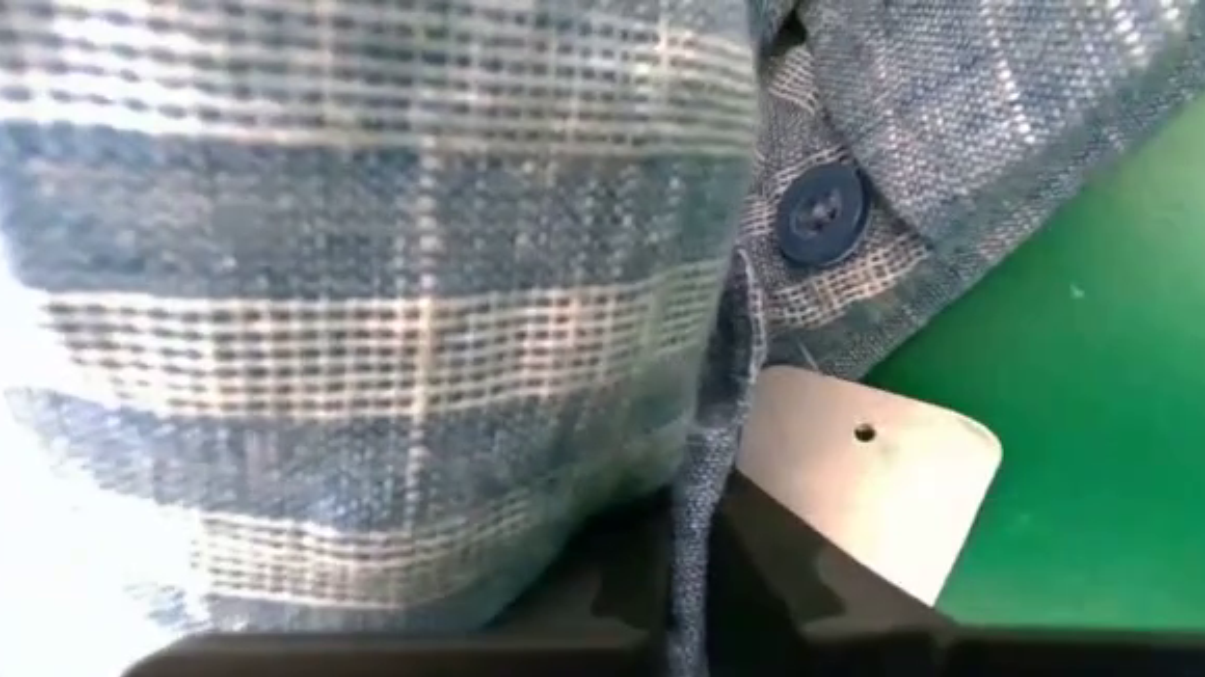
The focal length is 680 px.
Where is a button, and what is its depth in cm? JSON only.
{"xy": [823, 204], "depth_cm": 10.3}
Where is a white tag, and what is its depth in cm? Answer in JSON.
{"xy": [871, 459], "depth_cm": 11.0}
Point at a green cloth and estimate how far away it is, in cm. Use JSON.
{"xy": [1106, 351], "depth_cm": 9.4}
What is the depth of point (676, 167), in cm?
6.6
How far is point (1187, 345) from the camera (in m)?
0.089
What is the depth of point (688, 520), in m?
0.086
